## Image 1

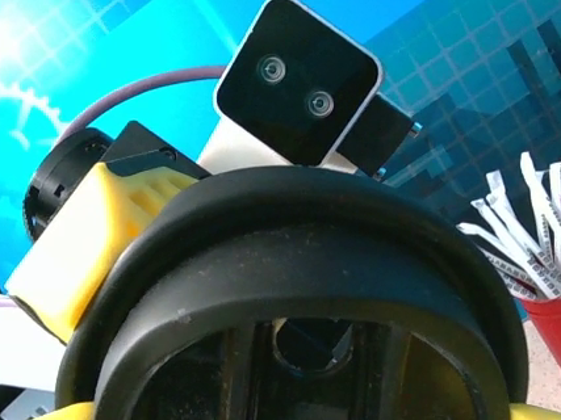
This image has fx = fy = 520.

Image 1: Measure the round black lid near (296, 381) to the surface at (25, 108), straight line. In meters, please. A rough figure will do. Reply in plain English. A string stretched from the round black lid near (296, 381) to the surface at (25, 108) would measure 0.70 meters.
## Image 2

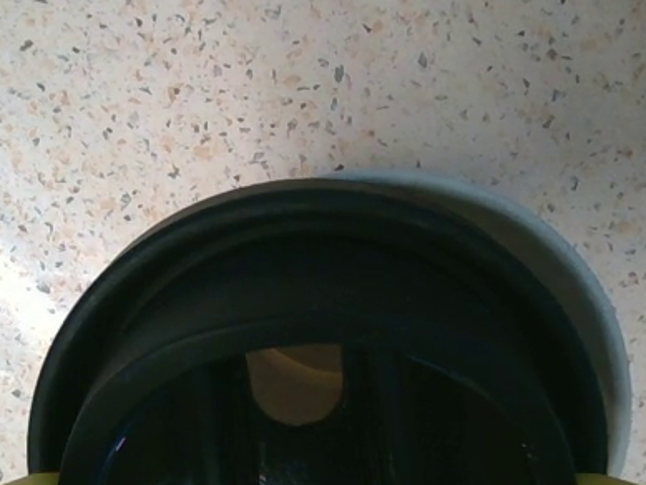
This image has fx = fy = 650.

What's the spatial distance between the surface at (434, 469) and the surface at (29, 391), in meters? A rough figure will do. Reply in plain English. Measured point to point, the surface at (434, 469) and the surface at (29, 391) are 0.18 meters apart.
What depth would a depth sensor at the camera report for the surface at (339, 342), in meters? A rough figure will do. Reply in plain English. From where the picture was taken, the surface at (339, 342) is about 0.08 meters away.
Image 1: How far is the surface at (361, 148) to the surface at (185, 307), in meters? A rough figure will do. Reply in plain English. The distance separating the surface at (361, 148) and the surface at (185, 307) is roughly 0.11 meters.
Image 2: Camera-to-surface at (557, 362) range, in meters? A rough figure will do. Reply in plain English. The estimated depth of the surface at (557, 362) from the camera is 0.09 meters.
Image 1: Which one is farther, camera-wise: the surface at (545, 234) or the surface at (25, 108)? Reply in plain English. When the surface at (545, 234) and the surface at (25, 108) are compared by camera distance, the farther is the surface at (25, 108).
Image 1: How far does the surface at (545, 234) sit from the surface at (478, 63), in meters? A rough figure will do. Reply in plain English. The surface at (478, 63) and the surface at (545, 234) sit about 0.24 meters from each other.
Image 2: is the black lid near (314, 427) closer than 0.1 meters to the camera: yes
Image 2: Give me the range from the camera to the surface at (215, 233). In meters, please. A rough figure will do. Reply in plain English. Relative to the camera, the surface at (215, 233) sits at a depth of 0.09 meters.
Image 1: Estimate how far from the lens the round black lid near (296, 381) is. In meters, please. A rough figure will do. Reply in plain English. The picture puts the round black lid near (296, 381) at a depth of 0.08 meters.
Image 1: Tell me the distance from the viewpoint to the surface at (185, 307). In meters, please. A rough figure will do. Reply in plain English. The camera is separated from the surface at (185, 307) by 0.07 meters.
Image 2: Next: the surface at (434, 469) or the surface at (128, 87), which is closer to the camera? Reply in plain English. Looking at the surface at (434, 469) and the surface at (128, 87), the camera sits closer to the surface at (434, 469).
